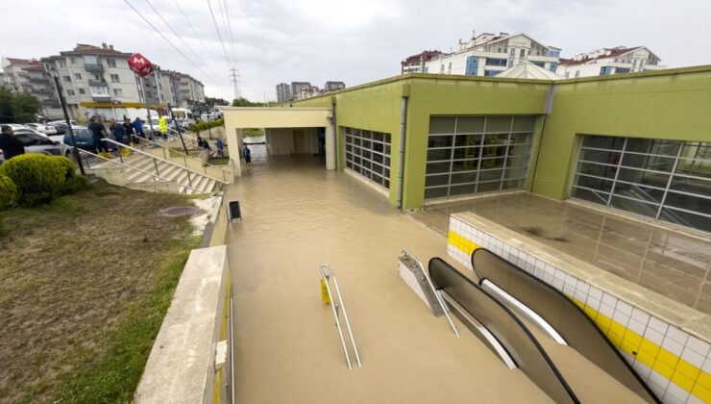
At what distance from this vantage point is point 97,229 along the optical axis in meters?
6.42

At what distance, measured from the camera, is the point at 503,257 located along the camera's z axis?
567cm

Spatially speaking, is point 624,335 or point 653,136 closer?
point 624,335

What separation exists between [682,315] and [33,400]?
22.1 feet

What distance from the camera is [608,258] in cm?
711

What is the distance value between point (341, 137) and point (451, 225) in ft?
37.7

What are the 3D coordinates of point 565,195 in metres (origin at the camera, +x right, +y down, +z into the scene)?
(8.09, -0.24, 11.38)

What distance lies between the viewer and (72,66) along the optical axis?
163ft

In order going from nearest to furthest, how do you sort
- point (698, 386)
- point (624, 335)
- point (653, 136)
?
point (698, 386), point (624, 335), point (653, 136)

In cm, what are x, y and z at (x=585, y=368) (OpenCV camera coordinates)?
(321, 232, 412)

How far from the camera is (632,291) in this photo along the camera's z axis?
3.95m

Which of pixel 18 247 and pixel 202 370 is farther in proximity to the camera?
pixel 18 247

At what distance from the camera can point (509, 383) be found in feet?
12.8

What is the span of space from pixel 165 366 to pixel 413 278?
420cm

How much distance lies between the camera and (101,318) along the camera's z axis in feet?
12.2

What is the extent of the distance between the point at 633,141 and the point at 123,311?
546 inches

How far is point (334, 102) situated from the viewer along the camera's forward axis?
664 inches

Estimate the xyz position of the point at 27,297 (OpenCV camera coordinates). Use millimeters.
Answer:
(-4500, 1311, 4051)

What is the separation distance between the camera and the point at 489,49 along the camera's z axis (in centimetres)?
4759

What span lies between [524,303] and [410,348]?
84.4 inches

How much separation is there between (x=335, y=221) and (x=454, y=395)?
641cm

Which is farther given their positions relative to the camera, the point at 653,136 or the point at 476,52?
the point at 476,52

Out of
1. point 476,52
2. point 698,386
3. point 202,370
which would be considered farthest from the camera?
point 476,52
